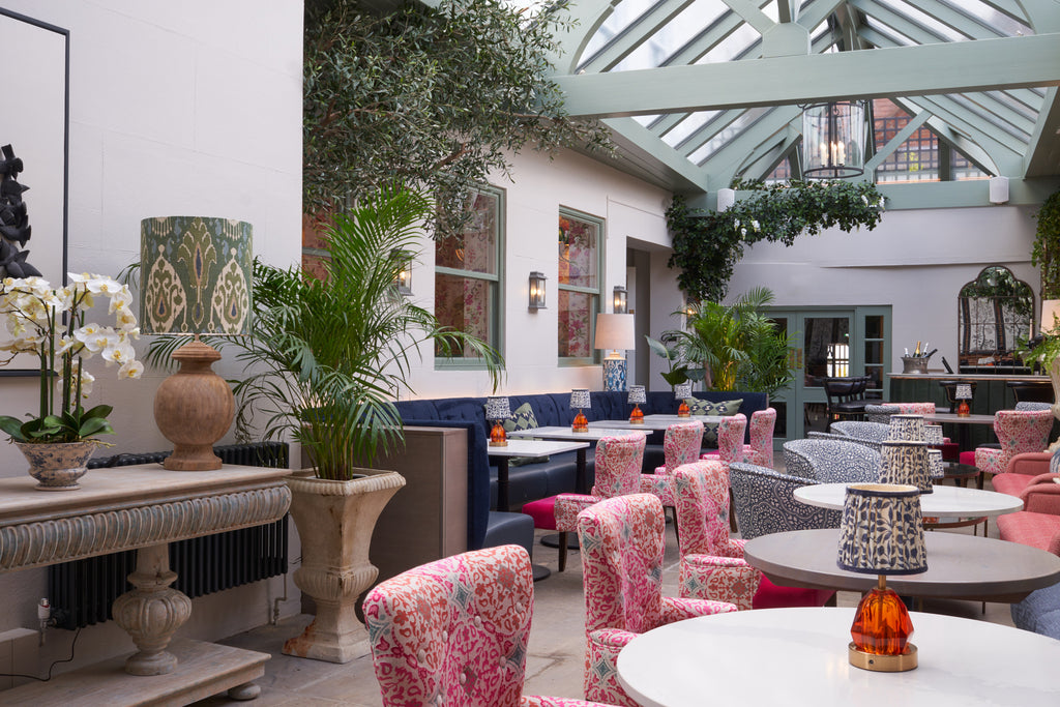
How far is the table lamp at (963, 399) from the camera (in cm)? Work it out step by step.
Edge pixels: (963, 383), (964, 417)
True span ≈ 32.4 cm
Apparent span = √((964 − 963)² + (417 − 383)²) = 34 px
Focal length ≈ 930 px
Distance from the camera = focal length × true span ÷ apparent span = 930 × 32.4 ÷ 34 = 886.2 cm
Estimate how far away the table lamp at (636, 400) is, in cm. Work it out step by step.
Edge pixels: (636, 385), (636, 424)
True span ≈ 31.5 cm
Apparent span = 424 − 385 = 39 px
Distance from the camera = focal length × true span ÷ apparent span = 930 × 31.5 ÷ 39 = 751.2 cm
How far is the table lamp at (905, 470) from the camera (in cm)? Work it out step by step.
Edge pixels: (879, 467), (929, 467)
True span ≈ 15.5 cm
Apparent span = 929 − 879 = 50 px
Distance from the camera = focal length × true span ÷ apparent span = 930 × 15.5 ÷ 50 = 288.3 cm
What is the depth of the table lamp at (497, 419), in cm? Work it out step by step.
Edge pixels: (498, 396), (498, 446)
True span ≈ 30.1 cm
Apparent span = 446 − 396 = 50 px
Distance from the camera = focal length × true span ÷ apparent span = 930 × 30.1 ÷ 50 = 559.9 cm
